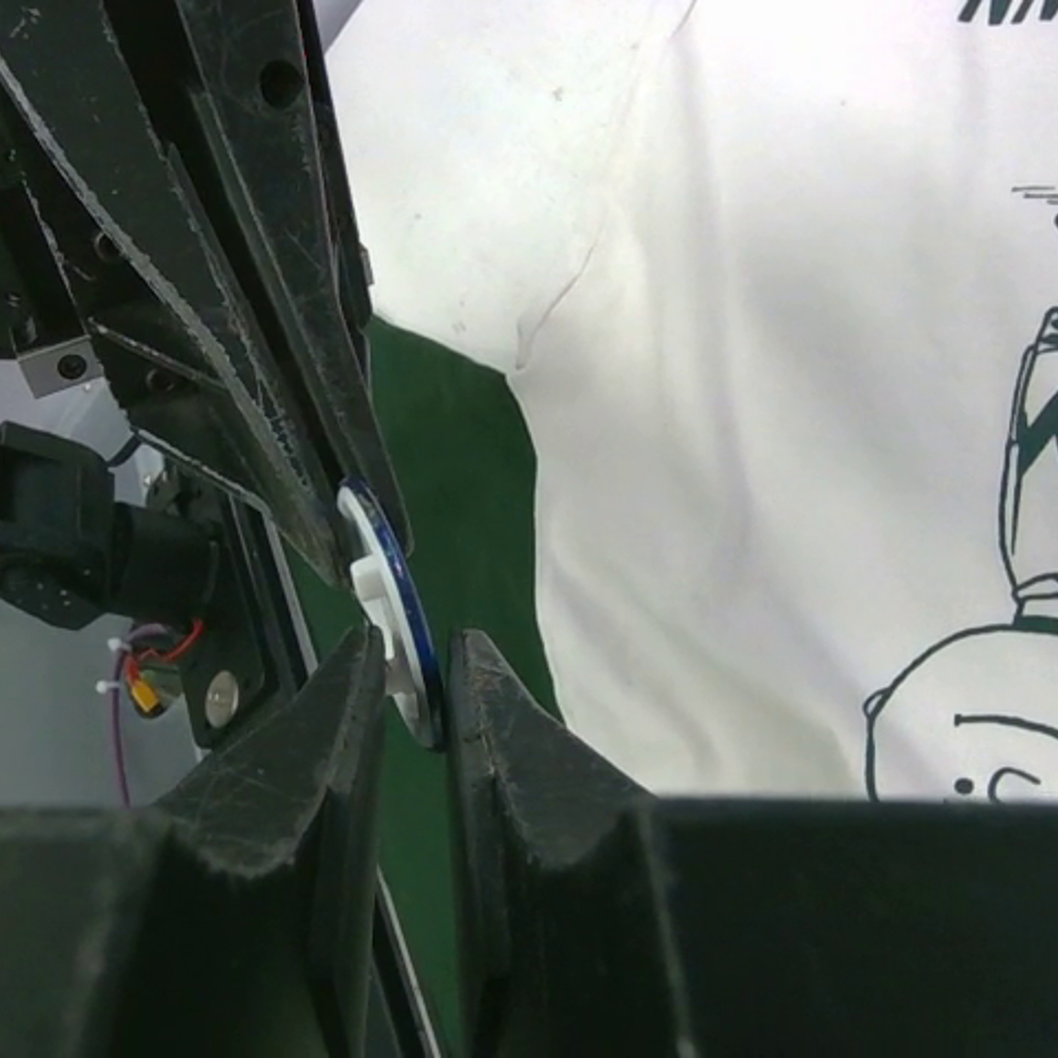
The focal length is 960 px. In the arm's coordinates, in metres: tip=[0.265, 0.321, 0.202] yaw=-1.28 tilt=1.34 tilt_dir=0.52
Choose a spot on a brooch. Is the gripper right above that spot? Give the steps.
Brooch: at (384, 580)
Where the gripper would land: (883, 763)
Gap right in the picture ~ 0.003 m
Gap up in the picture ~ 0.007 m
Picture right, in the arm's axes = (cos(yaw), sin(yaw)) = (cos(-1.28), sin(-1.28)) = (0.287, -0.958)
Picture up, in the arm's axes = (-sin(yaw), cos(yaw)) = (0.958, 0.287)
Move = gap right * picture right + gap up * picture up = 0.003 * (0.287, -0.958) + 0.007 * (0.958, 0.287) = (0.008, -0.001) m
Goal = tip + move = (0.265, 0.321) + (0.008, -0.001) = (0.273, 0.320) m
Length of the move = sqrt(0.008**2 + (-0.001)**2) = 0.008 m
Lined up (within 0.02 m)? 0.008 < 0.02, so yes
